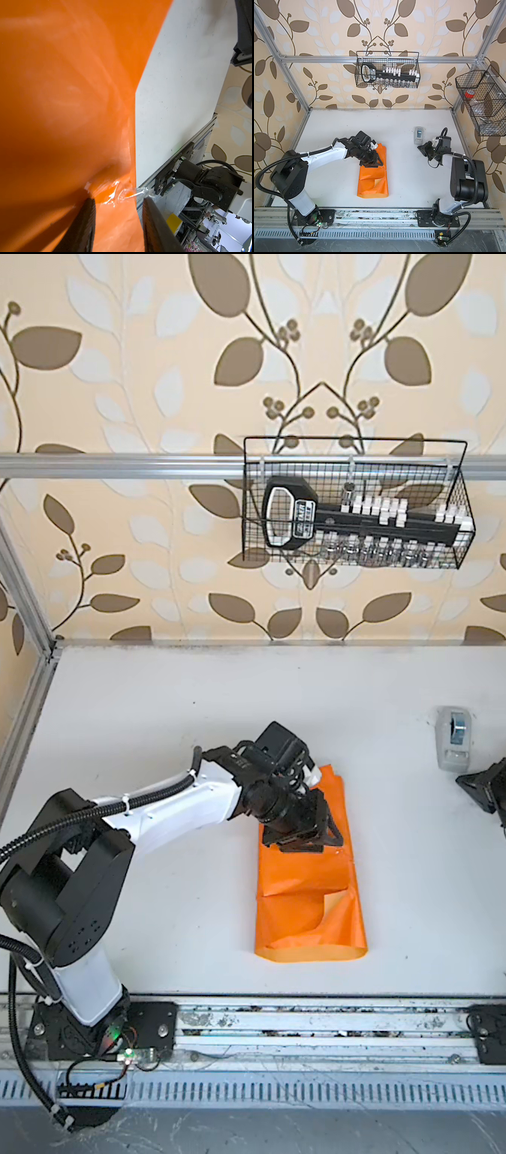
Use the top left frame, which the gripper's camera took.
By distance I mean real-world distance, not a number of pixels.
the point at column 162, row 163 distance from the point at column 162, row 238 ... 31.0 centimeters
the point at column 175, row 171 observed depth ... 40.2 centimeters
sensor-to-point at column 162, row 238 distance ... 6.3 centimeters
